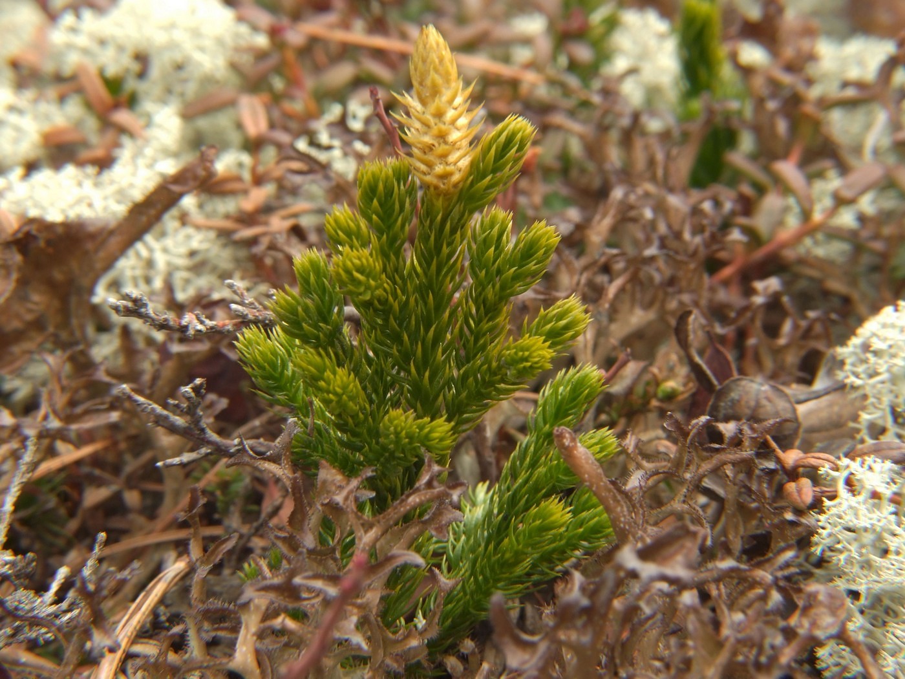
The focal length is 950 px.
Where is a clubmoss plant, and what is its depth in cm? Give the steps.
Position in the image: (437, 348)
Opposite edges: (419, 35), (468, 628)
Apparent size = √((468 − 419)² + (628 − 35)²) = 595 px
Actual size ≈ 6.0 cm
Depth = focal length × actual size / apparent size = 950 × 6.0 / 595 = 9.6 cm
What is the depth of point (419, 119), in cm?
8.9
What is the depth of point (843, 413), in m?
0.12
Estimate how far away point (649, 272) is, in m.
0.13
